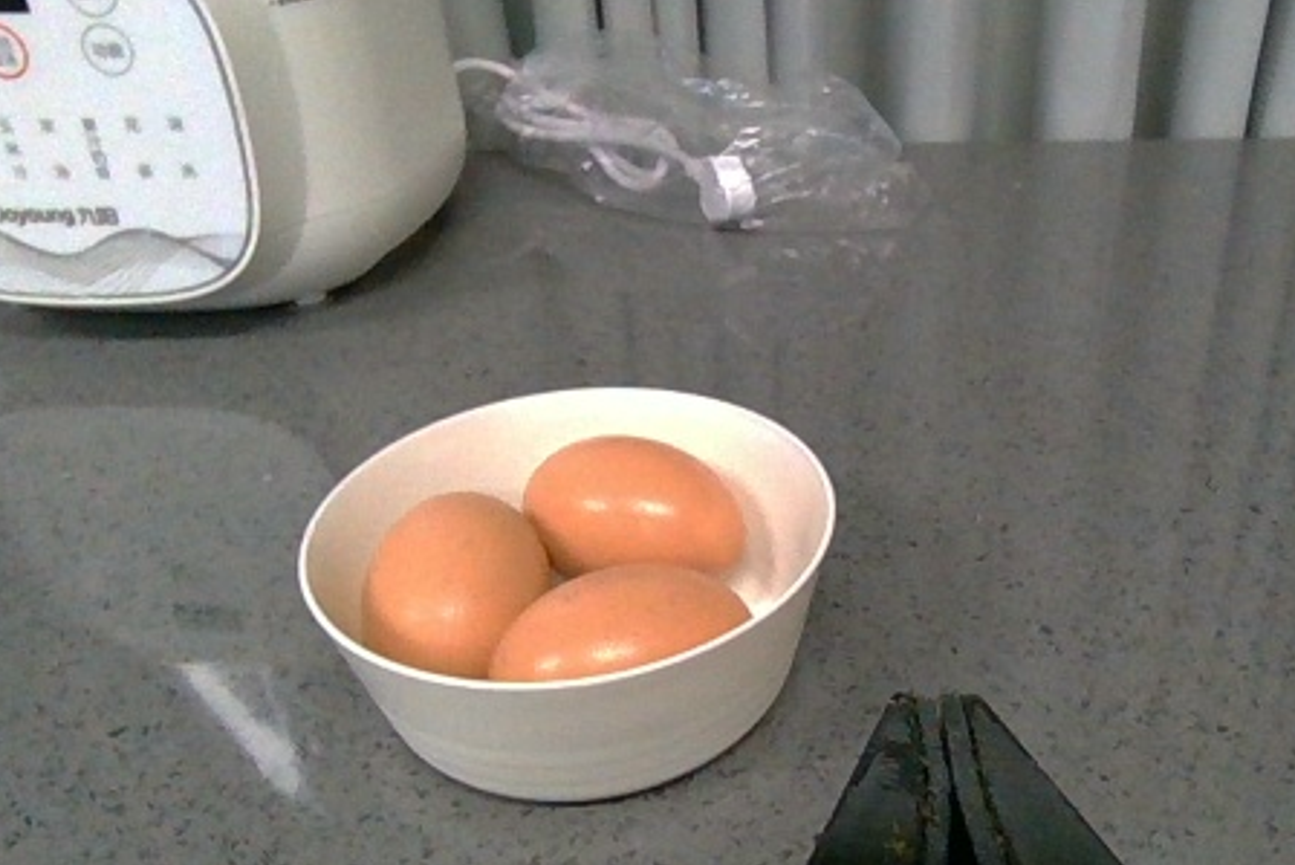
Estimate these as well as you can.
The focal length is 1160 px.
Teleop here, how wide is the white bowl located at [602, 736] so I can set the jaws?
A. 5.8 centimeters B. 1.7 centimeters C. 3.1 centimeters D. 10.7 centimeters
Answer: D
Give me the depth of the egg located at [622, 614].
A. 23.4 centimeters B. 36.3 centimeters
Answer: A
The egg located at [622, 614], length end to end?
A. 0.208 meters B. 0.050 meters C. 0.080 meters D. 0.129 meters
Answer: B
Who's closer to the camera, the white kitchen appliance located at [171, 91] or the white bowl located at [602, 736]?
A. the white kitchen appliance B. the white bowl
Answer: B
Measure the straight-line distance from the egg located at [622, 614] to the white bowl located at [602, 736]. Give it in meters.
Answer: 0.024 meters
